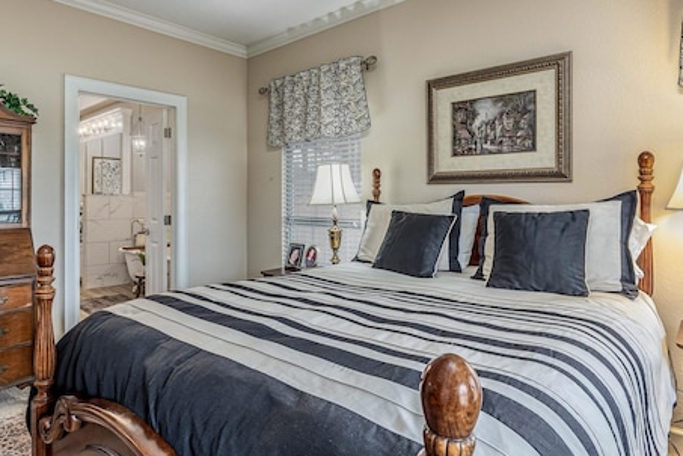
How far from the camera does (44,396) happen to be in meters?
1.59

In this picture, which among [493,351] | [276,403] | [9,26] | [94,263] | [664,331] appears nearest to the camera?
[276,403]

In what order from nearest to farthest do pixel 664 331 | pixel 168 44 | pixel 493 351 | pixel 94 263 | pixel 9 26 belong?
pixel 493 351 → pixel 664 331 → pixel 9 26 → pixel 168 44 → pixel 94 263

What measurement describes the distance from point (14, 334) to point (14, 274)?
369mm

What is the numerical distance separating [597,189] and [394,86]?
60.8 inches

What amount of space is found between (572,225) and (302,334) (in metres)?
1.47

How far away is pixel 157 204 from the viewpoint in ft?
13.8

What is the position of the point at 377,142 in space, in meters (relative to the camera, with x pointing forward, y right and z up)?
(3.54, 0.27, 0.68)

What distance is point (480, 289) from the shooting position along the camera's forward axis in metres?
2.23

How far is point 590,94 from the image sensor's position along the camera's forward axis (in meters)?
2.63

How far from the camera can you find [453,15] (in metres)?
3.11

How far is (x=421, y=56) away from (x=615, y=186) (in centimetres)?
152

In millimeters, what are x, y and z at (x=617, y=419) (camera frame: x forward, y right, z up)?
(1256, 695, -482)

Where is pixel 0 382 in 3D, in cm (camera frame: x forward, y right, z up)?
(254, -203, -92)

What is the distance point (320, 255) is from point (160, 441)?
2.88 m

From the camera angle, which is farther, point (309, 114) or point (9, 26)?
point (309, 114)

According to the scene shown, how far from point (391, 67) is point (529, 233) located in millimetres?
1790

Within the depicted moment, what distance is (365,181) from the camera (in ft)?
11.9

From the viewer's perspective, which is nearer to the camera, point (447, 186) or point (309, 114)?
point (447, 186)

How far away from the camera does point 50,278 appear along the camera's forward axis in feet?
5.14

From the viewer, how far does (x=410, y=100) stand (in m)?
3.35

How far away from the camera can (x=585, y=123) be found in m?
2.66

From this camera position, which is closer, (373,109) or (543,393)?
(543,393)
